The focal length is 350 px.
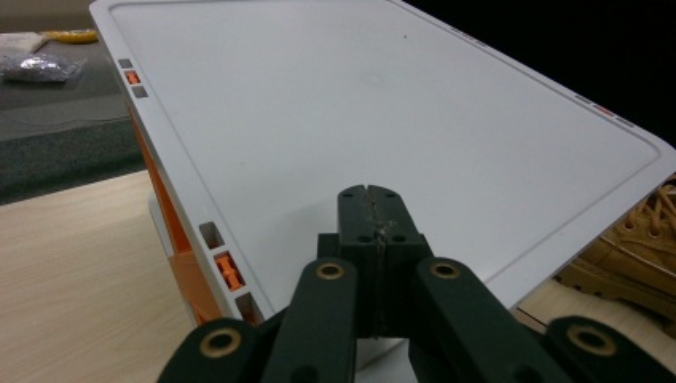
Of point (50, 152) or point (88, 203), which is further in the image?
point (50, 152)

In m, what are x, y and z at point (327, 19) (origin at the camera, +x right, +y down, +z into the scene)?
(-0.007, -0.123, 0.247)

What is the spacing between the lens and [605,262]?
30.6 cm

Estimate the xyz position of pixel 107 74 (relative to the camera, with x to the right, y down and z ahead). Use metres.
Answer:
(-1.047, -0.536, 1.563)

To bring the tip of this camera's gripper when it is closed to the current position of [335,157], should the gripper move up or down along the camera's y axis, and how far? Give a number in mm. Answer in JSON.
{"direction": "up", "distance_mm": 21}

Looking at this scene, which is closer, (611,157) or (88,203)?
(611,157)

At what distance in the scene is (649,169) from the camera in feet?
0.573

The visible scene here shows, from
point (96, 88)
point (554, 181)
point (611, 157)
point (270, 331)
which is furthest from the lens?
point (96, 88)

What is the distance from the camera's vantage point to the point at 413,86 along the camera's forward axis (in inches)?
7.75

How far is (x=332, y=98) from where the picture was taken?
174 mm

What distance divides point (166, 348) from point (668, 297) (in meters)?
0.410

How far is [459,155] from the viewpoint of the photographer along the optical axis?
15.8 centimetres

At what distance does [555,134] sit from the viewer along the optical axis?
0.605 ft

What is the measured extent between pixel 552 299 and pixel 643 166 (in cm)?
19.4

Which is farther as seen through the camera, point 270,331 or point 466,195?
point 466,195

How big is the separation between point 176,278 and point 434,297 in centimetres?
23.6

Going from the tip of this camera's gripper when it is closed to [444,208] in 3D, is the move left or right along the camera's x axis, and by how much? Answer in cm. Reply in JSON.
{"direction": "right", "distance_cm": 2.7}

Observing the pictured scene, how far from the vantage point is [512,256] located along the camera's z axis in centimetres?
10.5

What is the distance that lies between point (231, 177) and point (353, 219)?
0.058 m

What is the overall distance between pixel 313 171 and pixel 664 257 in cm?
32.0

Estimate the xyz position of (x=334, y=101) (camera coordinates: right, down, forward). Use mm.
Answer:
(-2, -45, 172)

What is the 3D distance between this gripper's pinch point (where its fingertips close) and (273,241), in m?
0.032

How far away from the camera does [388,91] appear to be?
0.617 feet

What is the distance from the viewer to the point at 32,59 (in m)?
1.452

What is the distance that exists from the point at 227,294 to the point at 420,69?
18.6 cm

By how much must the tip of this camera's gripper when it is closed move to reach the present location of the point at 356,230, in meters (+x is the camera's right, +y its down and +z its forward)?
(-0.005, 0.002, -0.033)

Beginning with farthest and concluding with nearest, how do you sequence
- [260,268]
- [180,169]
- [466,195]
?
[466,195]
[180,169]
[260,268]
